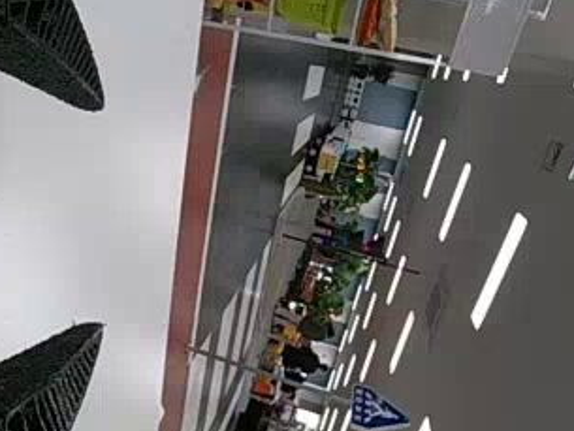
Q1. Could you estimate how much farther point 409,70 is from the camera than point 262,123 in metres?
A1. 6.70 m

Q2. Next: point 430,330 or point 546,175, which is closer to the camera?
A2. point 546,175

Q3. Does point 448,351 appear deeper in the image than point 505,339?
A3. yep

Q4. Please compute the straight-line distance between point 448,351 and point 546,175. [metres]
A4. 2.42 m

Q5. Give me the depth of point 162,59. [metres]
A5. 0.42 m

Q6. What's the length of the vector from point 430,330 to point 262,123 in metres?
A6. 3.98 m

